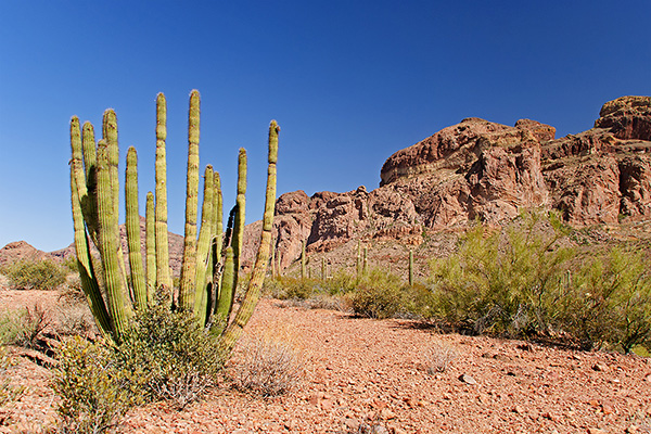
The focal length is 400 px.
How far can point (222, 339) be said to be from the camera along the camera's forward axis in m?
5.42

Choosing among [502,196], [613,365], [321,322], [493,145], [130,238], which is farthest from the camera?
[493,145]

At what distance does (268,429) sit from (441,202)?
67.9 metres

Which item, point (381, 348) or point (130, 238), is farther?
point (381, 348)

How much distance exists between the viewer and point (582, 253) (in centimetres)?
953

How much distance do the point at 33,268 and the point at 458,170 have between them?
75.0m

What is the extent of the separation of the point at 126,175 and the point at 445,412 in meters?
5.09

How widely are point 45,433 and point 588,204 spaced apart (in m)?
71.5

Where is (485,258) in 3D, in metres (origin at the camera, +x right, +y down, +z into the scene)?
(3.71, 0.97, 9.28)

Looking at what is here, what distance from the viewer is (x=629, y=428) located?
13.8ft

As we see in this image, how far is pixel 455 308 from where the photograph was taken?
9.63m

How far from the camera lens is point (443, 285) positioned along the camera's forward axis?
406 inches

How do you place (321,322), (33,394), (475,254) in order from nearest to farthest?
(33,394) → (475,254) → (321,322)

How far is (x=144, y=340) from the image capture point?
452 centimetres

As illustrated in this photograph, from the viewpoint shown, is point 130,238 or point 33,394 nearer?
point 33,394

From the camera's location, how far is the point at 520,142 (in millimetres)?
75562

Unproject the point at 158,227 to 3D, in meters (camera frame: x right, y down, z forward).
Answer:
(-2.27, 0.14, 5.47)

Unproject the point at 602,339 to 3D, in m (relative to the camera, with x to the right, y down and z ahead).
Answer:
(5.24, 2.31, 7.57)

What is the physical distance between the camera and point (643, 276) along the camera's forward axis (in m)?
8.51

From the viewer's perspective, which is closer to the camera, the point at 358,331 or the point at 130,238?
the point at 130,238

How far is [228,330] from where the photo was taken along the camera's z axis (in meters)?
5.57

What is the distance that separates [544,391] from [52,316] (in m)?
9.20

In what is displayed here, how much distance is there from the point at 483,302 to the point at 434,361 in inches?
142
